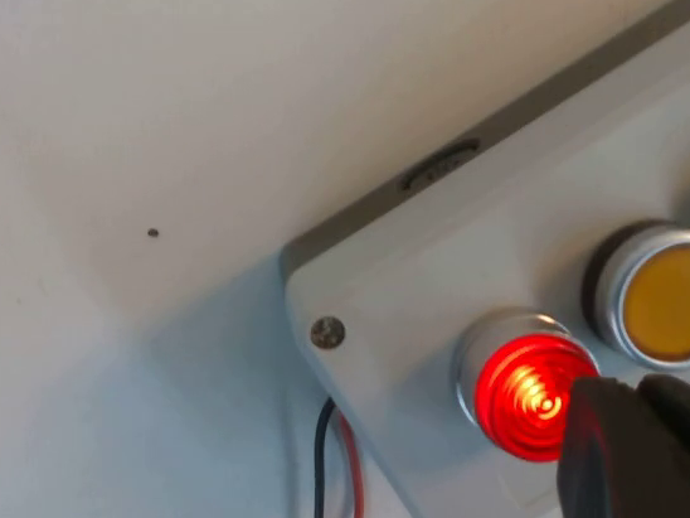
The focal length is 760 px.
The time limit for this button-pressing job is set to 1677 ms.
depth from camera for the glowing button switch located at column 526, row 393
Answer in a sentence.
=> The distance from the camera to the glowing button switch located at column 526, row 393 is 157mm.
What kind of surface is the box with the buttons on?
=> It is on a plain, pale, off-white surface.
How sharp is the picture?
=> Slightly soft and blurry
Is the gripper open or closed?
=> It looks closed, with its dark fingers close together, though only part of it is in view.
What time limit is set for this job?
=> 1677 ms
